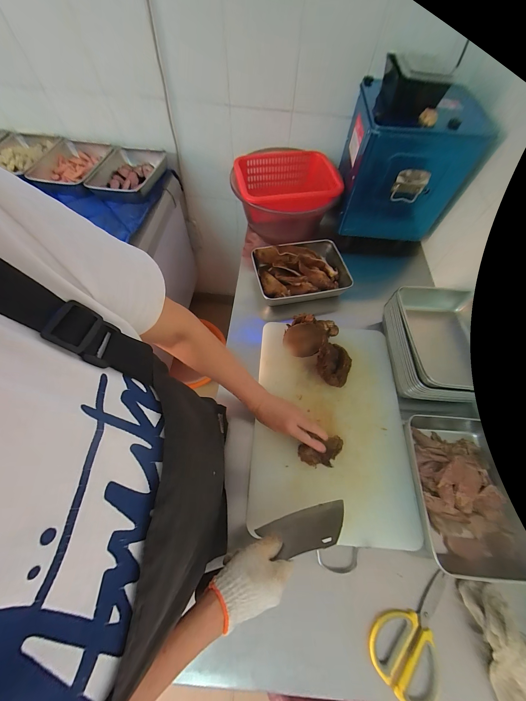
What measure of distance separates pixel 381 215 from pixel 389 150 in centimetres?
16.3

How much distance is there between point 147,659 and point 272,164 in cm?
103.1

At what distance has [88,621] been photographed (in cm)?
11.6

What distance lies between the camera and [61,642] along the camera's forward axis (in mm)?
107

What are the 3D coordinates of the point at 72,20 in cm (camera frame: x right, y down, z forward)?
(-56.8, -98.6, 71.7)

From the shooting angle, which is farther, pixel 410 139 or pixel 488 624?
pixel 410 139

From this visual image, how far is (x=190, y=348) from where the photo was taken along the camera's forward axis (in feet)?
1.18

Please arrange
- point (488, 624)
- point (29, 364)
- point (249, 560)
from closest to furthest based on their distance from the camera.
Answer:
1. point (29, 364)
2. point (249, 560)
3. point (488, 624)

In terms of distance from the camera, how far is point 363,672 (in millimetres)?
371

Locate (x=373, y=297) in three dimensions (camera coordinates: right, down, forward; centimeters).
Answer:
(43.4, -20.8, 94.1)

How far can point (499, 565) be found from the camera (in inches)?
16.80

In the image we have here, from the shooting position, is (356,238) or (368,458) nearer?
(368,458)

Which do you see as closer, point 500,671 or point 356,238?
point 500,671

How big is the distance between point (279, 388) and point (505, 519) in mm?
481

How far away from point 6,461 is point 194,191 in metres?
1.19

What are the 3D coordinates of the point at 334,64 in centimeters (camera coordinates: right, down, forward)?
(18.9, -75.8, 63.4)

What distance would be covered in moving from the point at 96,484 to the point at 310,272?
67.7 centimetres

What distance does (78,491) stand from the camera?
0.12 m

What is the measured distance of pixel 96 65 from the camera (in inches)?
30.40

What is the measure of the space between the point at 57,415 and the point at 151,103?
1.16 metres

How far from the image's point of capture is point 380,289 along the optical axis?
35.82 inches

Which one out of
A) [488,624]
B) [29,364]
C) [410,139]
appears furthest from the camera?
[410,139]

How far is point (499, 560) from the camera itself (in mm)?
429
